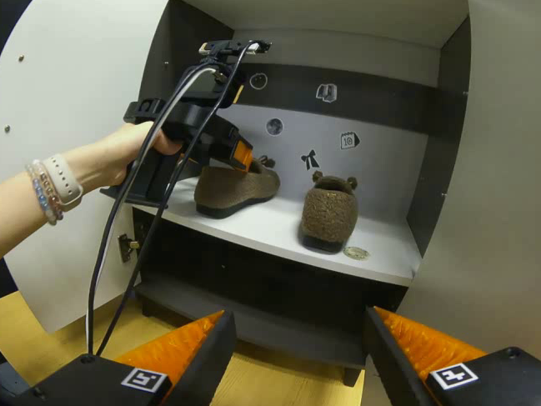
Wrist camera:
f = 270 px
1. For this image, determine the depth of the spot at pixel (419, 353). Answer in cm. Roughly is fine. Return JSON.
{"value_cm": 8}
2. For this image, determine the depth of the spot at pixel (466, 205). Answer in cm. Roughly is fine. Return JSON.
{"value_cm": 20}
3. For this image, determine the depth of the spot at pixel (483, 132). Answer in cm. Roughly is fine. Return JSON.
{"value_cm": 18}
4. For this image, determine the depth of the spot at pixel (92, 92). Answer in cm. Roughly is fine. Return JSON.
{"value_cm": 29}
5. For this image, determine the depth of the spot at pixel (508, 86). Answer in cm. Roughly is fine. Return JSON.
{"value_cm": 13}
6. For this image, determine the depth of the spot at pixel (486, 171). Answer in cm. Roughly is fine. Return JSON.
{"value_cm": 17}
